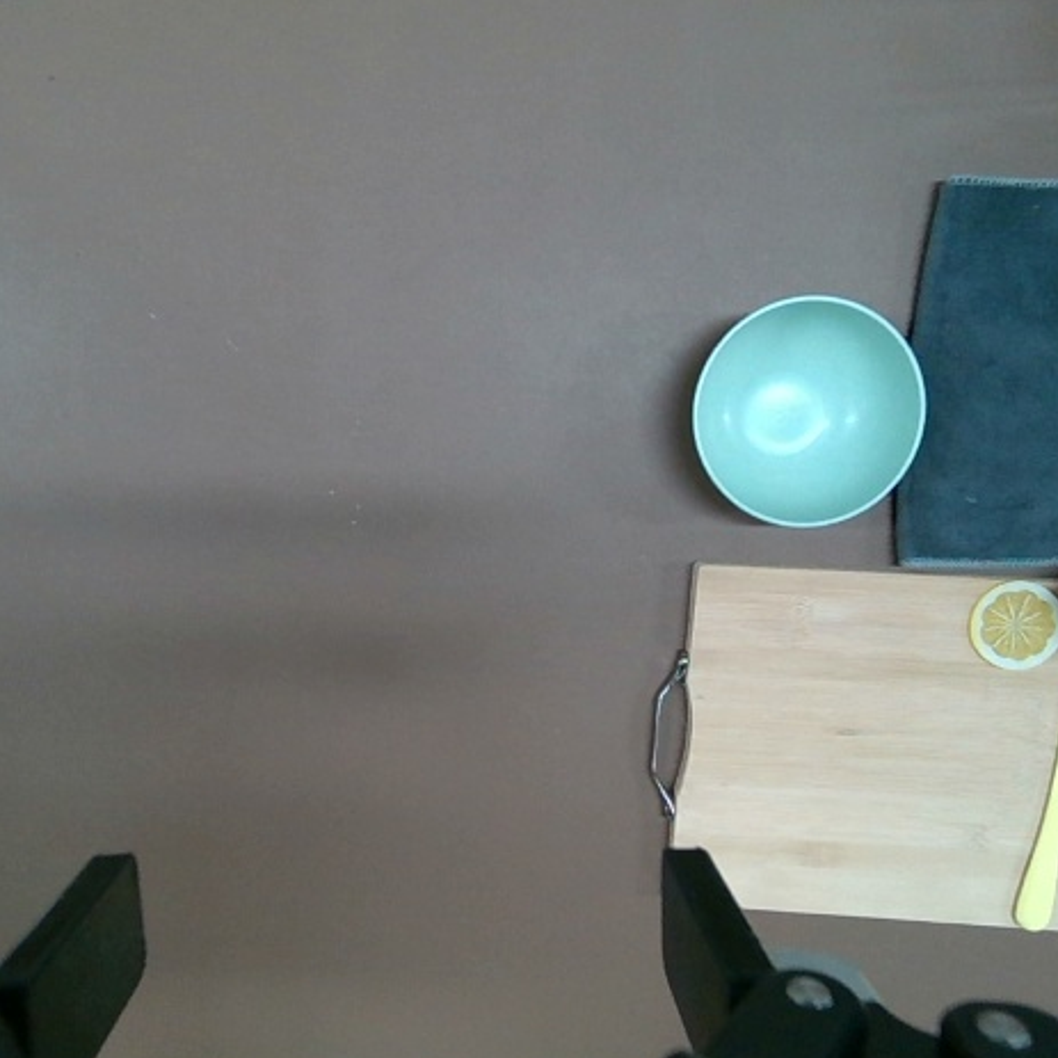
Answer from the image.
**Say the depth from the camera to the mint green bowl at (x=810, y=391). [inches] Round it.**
approx. 22 inches

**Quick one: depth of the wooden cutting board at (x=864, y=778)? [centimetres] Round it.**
approx. 58 centimetres

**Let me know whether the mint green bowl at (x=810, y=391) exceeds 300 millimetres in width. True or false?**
false

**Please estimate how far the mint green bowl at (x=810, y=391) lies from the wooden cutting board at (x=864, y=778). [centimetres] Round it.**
approx. 26 centimetres

